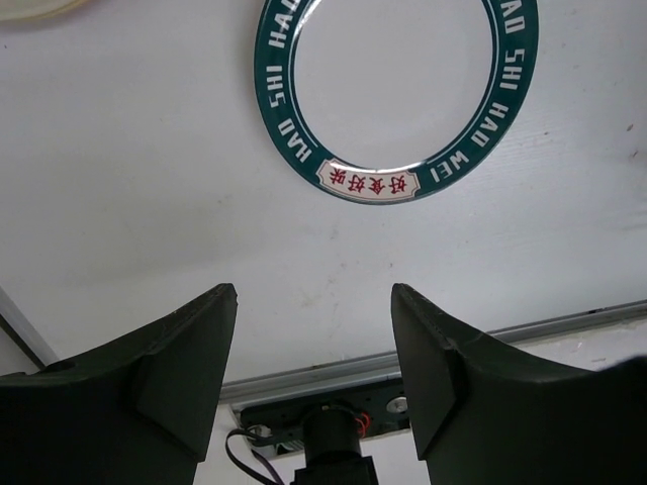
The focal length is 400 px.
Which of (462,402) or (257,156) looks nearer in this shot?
(462,402)

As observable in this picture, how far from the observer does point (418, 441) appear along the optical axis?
106 mm

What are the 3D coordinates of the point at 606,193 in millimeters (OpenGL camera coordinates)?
(246, 48, -344)

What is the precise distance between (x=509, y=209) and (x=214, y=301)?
0.971 ft

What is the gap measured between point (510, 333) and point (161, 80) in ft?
1.354

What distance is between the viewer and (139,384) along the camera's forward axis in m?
0.073

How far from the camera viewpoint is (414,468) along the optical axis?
1.887 ft

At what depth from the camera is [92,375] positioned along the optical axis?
65 mm

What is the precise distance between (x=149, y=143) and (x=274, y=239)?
118 millimetres

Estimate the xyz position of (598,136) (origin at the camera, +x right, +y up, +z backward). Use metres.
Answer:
(0.218, 0.089, -0.312)

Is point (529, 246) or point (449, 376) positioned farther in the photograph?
point (529, 246)

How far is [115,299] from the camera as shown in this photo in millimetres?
345

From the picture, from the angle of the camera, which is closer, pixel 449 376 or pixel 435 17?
pixel 449 376

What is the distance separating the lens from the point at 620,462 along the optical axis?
0.038 m

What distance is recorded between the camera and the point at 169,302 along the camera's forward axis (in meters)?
0.354

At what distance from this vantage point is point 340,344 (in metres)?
0.411

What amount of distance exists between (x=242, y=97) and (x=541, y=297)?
0.350m

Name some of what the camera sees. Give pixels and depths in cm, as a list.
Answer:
- metal rail (546, 325): 43.5 cm
